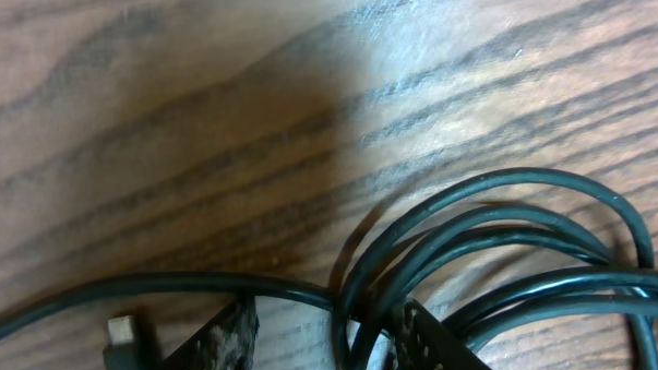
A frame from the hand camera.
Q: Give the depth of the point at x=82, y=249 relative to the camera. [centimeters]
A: about 8.9 cm
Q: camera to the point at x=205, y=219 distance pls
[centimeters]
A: about 8.9 cm
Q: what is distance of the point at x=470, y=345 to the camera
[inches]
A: about 3.9 in
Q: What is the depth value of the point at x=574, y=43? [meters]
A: about 0.084 m
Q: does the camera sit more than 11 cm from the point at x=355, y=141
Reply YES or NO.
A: NO
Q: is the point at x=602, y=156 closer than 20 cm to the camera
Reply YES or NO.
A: YES
